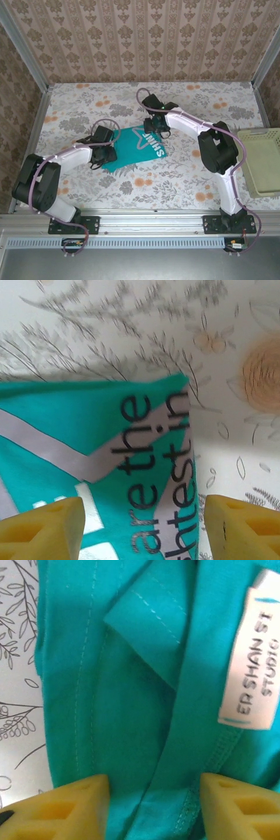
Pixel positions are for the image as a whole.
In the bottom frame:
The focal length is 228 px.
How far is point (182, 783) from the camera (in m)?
0.090
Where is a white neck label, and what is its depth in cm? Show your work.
Pixel: (258, 653)
Edge pixels: (244, 728), (276, 573)
Span in the image = √((276 − 244)² + (728 − 573)²) = 158 px
Physical span ≈ 5.3 cm
Depth = focal length × physical span ÷ span in the image = 228 × 5.3 ÷ 158 = 7.6 cm
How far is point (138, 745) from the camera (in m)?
0.088
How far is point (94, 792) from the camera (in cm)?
7.5
